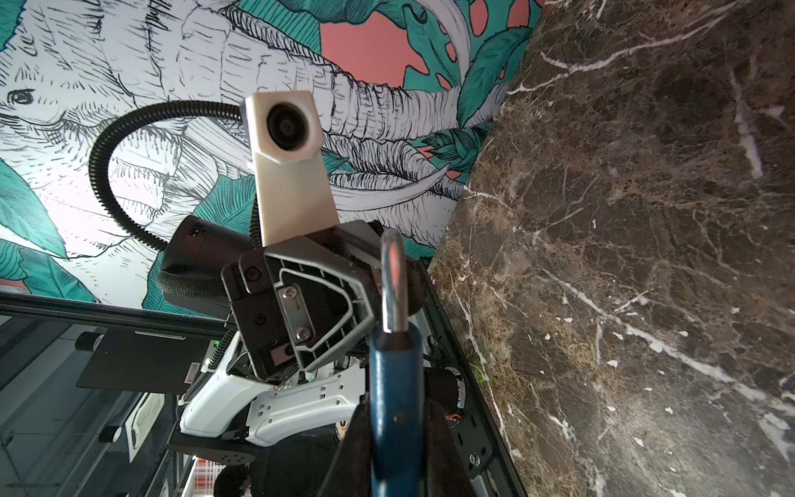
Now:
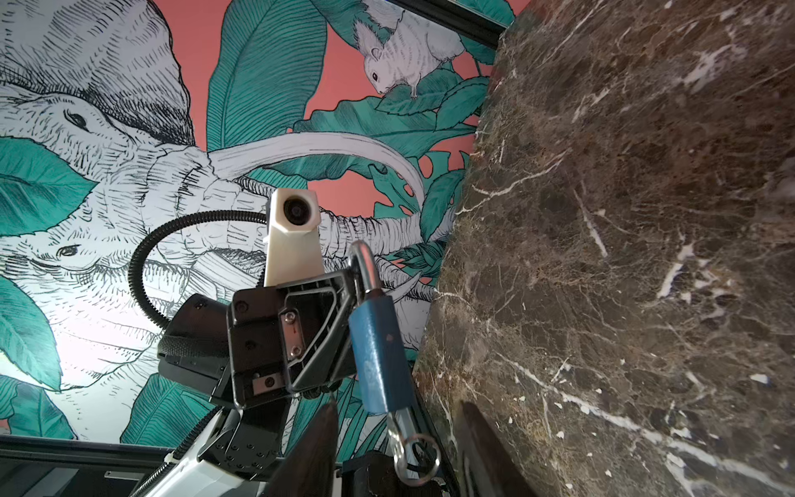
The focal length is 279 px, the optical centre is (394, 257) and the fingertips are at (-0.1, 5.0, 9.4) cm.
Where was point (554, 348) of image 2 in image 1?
[629, 277]
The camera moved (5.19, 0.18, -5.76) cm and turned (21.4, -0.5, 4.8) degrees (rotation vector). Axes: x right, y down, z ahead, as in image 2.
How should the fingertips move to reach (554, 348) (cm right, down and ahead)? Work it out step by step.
Match in image 1: (629, 277)
Lens distortion: small
With the camera's turn undone = (629, 277) rotated by (-21.4, 0.5, -4.8) degrees = (660, 367)
Shift in x = 660 - 554 = 106 px
Pixels from centre = 660 - 394 = 266 px
Depth = (focal length * move right - pixels from centre * move ahead) / shift = (279 * 5.19 - 266 * (-5.76)) / 106 = (1448.01 - (-1532.16)) / 106 = 2980.17 / 106 = 28.1 cm
Right of the camera: about 16.2 cm
Down from the camera: about 8.6 cm
From the fingertips = (right, down, depth) - fingertips = (16.2, 8.6, 28.1) - (-0.1, 5.0, 9.4) = (16.3, 3.6, 18.7) cm
If I closed now, would that point be between the fingertips? no
